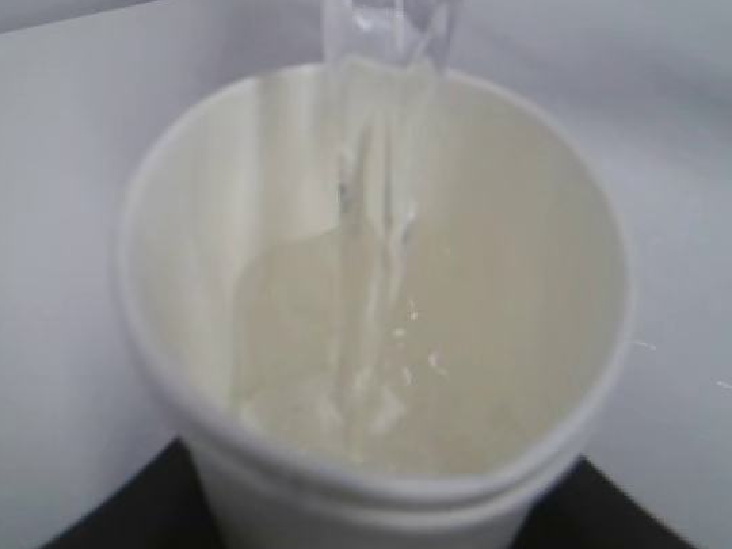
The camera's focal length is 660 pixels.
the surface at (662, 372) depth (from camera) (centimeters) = 21.9
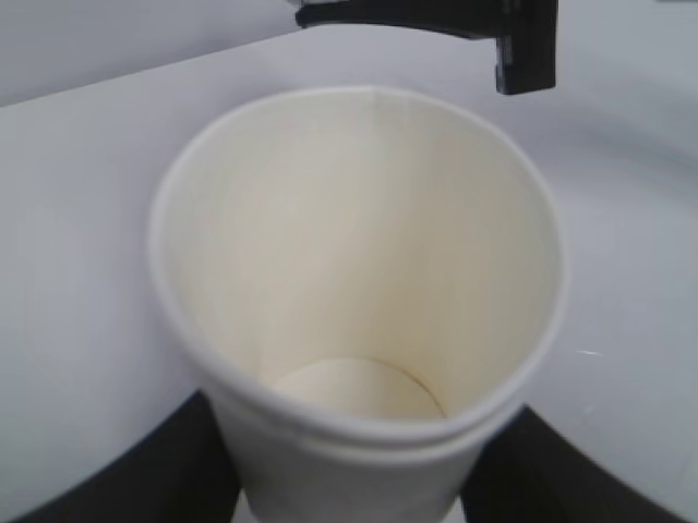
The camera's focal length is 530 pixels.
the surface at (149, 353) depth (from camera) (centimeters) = 21.0
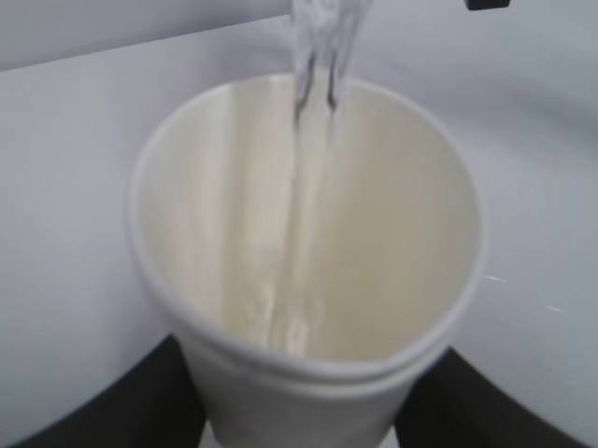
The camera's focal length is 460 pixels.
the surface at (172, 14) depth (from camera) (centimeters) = 38.2
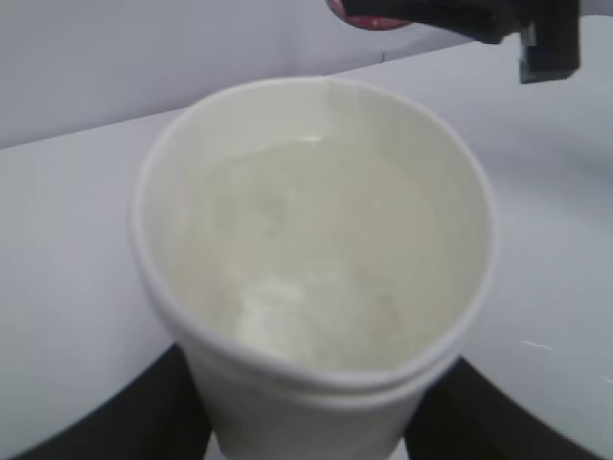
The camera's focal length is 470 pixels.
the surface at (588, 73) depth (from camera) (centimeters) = 49.7
